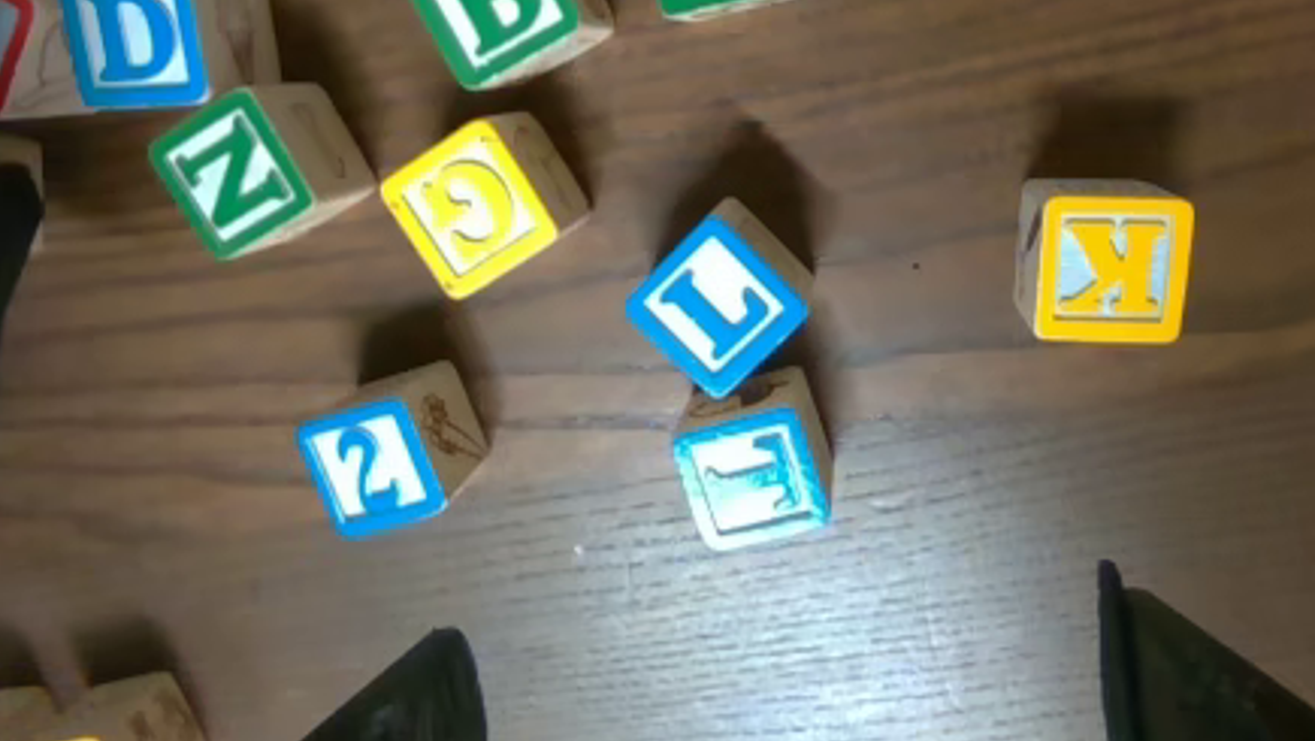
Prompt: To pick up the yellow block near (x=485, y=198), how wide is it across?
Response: 3.7 cm

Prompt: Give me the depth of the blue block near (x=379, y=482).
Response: 23.1 cm

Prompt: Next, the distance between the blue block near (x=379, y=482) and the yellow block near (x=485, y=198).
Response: 7.4 cm

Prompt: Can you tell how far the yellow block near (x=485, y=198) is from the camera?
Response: 21.0 cm

